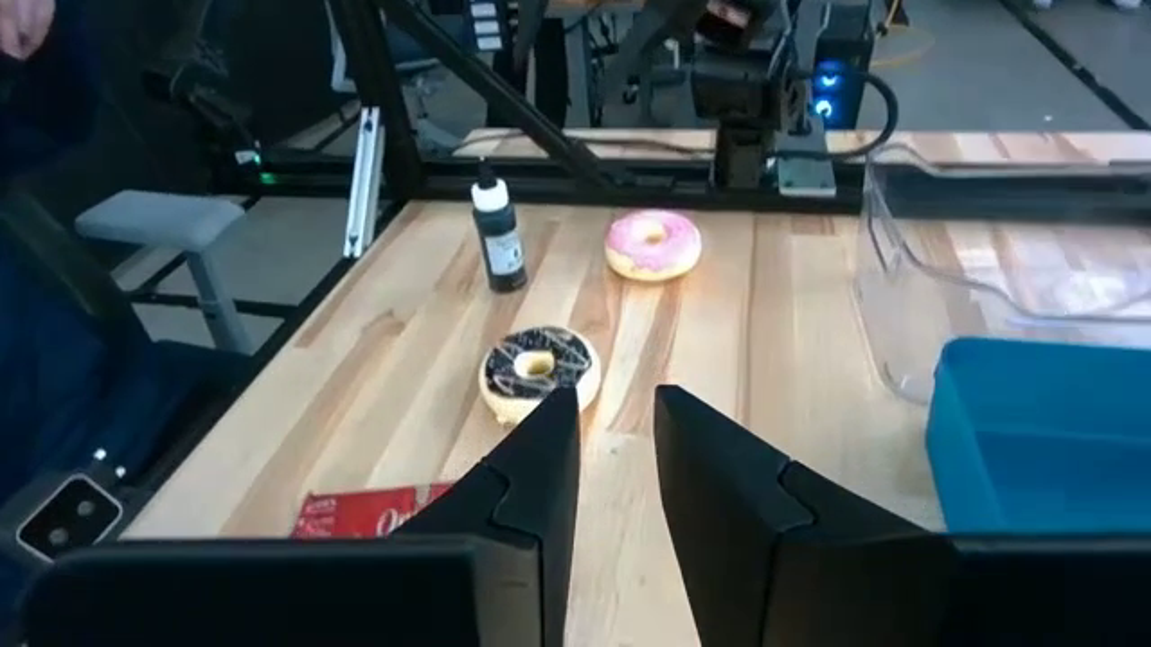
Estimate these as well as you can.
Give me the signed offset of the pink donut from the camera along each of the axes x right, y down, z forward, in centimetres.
(6.8, -6.5, 50.2)
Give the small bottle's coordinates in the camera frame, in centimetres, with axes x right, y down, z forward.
(-6.3, -8.3, 45.9)
